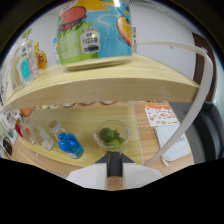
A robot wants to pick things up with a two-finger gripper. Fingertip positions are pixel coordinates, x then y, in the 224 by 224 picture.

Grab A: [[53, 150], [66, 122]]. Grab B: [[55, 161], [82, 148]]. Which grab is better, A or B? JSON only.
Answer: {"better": "A", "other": "misses"}

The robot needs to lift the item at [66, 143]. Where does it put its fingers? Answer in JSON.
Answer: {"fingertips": [[50, 141], [74, 130]]}

